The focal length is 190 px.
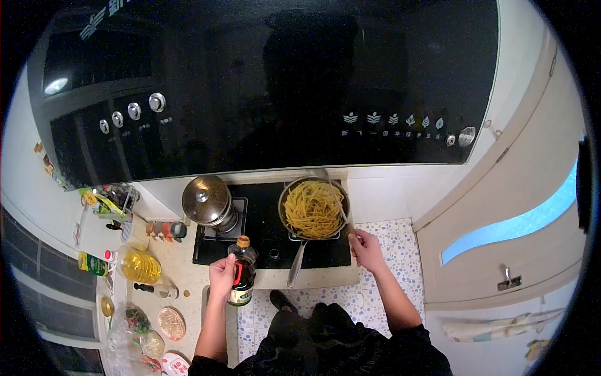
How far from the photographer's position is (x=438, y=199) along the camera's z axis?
127.1 cm

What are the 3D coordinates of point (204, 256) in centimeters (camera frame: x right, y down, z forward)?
(-44.1, 35.3, 81.8)

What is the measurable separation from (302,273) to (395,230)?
126.9 centimetres

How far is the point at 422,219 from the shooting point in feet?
5.089

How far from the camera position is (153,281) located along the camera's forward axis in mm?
713

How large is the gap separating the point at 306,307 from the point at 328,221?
0.986 m

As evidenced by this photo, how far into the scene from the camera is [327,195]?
2.807 feet

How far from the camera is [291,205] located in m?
0.842

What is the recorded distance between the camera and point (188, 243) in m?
0.887

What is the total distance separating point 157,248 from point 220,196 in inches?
22.73

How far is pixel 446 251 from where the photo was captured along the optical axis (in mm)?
1062

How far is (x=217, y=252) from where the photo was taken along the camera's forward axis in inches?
33.95

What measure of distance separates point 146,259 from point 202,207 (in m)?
0.442

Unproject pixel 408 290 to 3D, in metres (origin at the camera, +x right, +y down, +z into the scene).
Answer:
(1.012, 0.954, 1.316)

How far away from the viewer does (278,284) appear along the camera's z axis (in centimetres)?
76.0

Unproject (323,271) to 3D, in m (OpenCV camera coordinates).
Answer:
(0.123, 0.388, 0.785)
